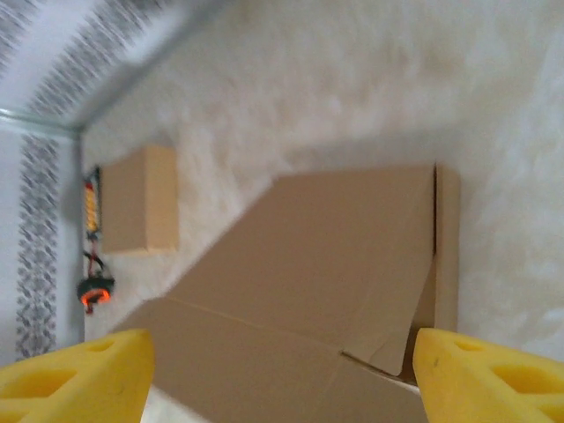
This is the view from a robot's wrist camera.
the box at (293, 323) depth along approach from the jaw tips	0.06 m
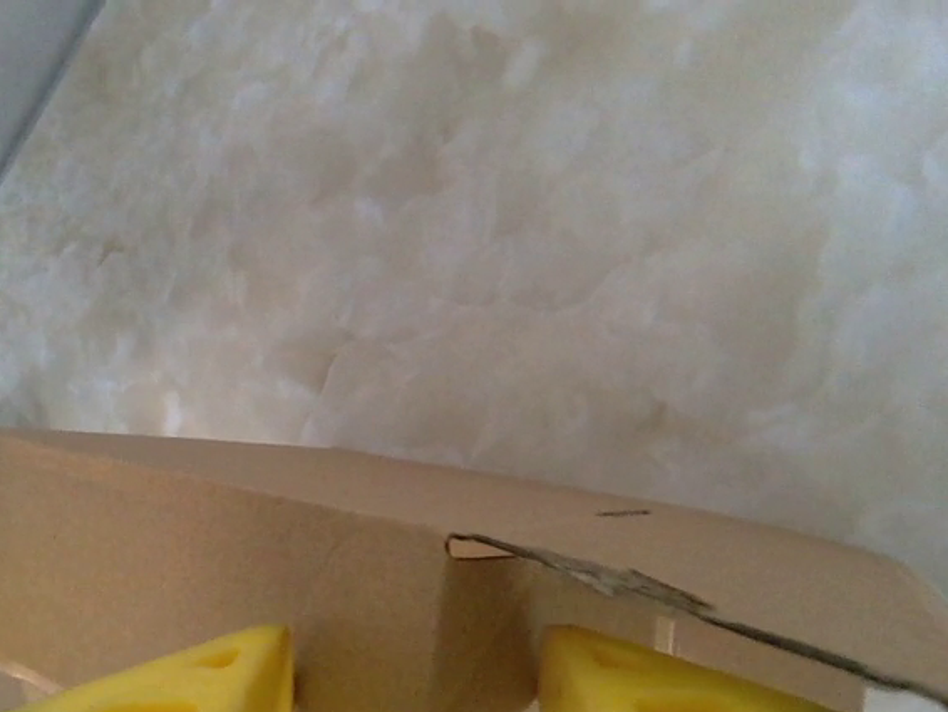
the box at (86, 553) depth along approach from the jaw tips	0.03 m
